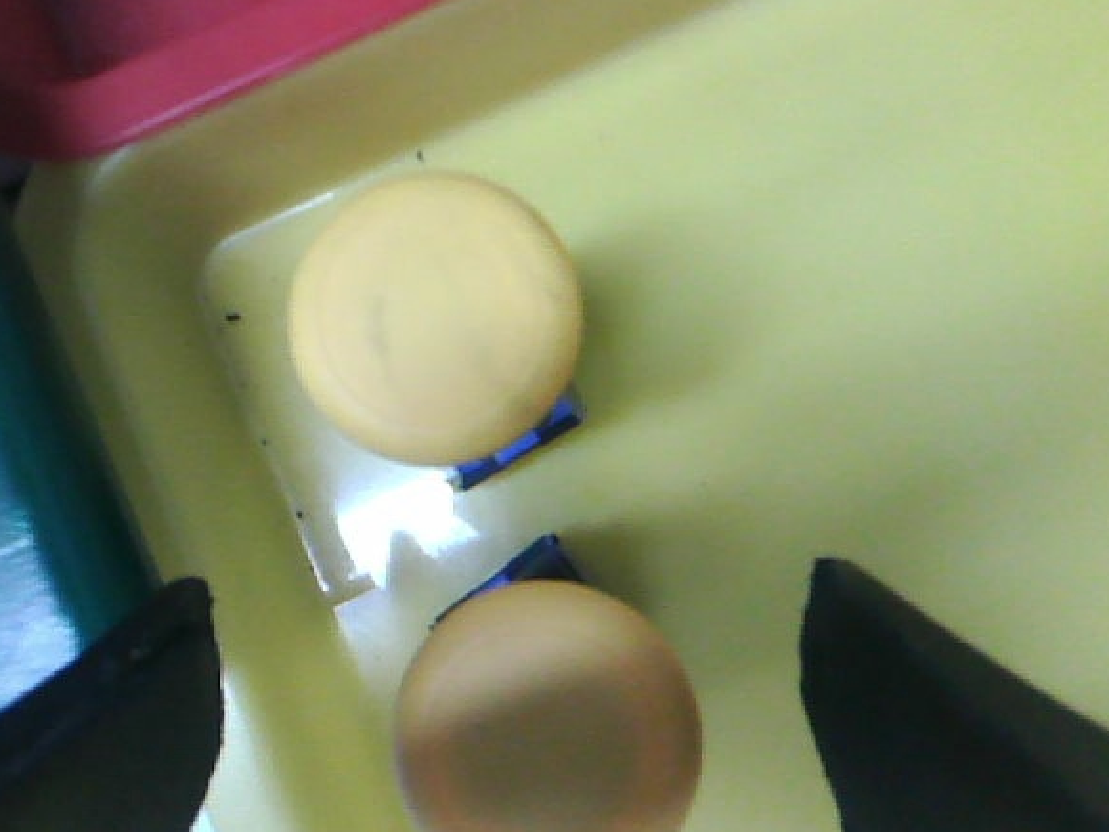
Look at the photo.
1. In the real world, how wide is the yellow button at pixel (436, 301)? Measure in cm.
3.7 centimeters.
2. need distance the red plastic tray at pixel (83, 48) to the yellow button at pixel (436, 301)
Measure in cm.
13.4 centimeters.
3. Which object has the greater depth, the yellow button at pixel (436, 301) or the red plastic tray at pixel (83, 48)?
The red plastic tray.
